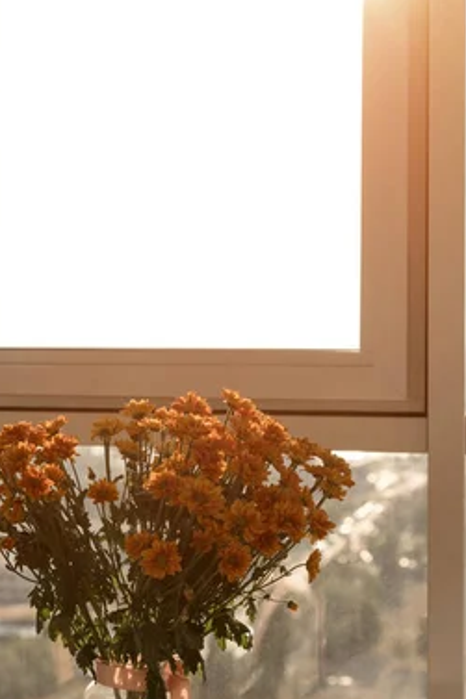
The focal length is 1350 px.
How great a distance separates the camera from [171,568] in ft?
4.24

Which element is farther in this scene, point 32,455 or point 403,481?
point 403,481

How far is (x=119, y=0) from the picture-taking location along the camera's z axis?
1.87m

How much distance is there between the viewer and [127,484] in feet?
4.59

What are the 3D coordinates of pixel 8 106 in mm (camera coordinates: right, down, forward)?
(-319, -346, 1908)

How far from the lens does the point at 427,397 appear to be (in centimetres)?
172

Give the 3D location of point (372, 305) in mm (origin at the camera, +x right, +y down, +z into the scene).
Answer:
(181, -58, 1753)

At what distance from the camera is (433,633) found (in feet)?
5.56

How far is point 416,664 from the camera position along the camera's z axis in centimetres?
175

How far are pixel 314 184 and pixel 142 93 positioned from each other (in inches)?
10.9

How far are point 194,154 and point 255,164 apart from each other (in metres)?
0.09

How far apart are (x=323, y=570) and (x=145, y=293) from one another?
0.45 meters

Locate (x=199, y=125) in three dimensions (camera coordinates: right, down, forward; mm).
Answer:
(-46, -307, 1843)

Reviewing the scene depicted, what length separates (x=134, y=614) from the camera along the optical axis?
1368 millimetres

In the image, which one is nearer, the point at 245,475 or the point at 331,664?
the point at 245,475

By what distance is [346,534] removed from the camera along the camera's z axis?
5.79ft

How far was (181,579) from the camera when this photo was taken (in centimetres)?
135

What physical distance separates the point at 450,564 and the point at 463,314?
31cm

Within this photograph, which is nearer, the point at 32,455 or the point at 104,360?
the point at 32,455

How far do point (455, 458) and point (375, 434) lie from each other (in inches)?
4.3

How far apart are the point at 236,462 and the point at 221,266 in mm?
551
